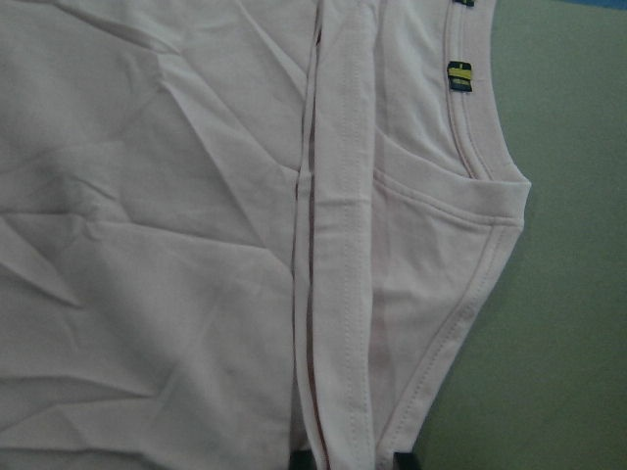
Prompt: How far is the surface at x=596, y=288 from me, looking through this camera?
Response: About 20.0 centimeters.

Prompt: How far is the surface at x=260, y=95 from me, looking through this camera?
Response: About 21.7 centimeters.

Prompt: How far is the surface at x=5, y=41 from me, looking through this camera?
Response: About 21.6 centimeters.

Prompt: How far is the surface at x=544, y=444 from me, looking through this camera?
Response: About 17.8 centimeters.

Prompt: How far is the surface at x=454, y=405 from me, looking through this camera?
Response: About 17.9 centimeters.

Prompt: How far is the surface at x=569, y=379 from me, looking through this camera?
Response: About 18.6 centimeters.

